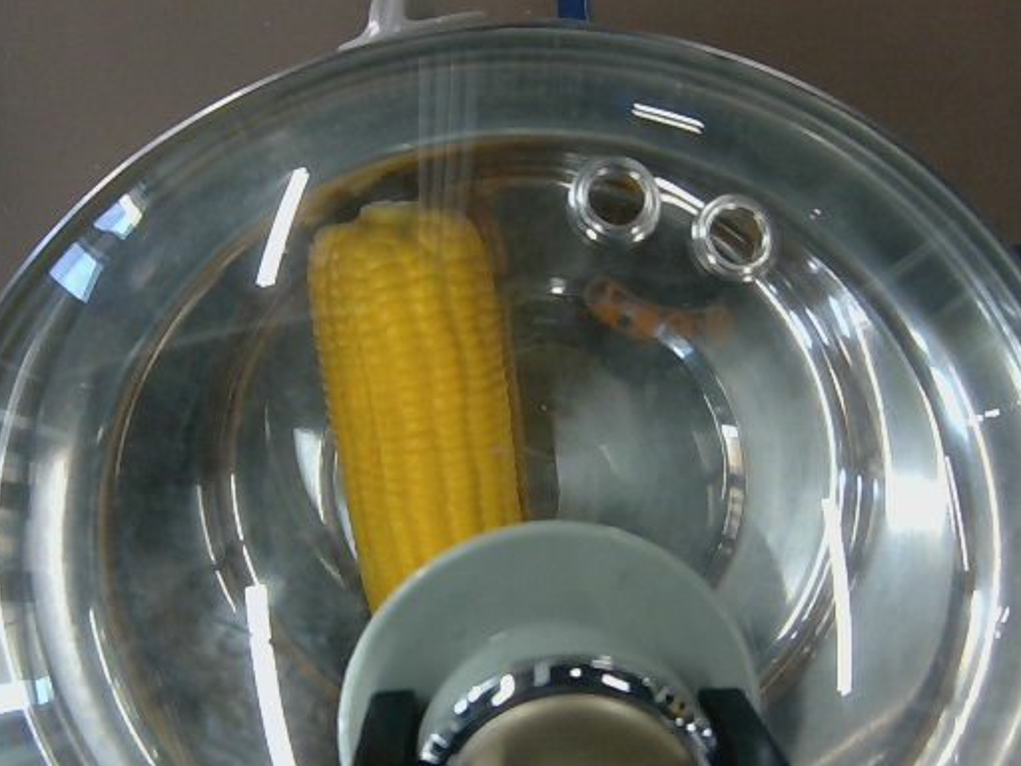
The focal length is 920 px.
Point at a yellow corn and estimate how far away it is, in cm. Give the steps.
Position in the image: (405, 304)
Endpoints: (329, 414), (509, 380)
Size in the image = sqrt((509 - 329)^2 + (414 - 380)^2) = 183 px
Physical size: about 4.9 cm
Depth = focal length * physical size / size in the image = 920 * 4.9 / 183 = 24.6 cm
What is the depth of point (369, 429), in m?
0.244
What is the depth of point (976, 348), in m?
0.182
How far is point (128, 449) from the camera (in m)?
0.211
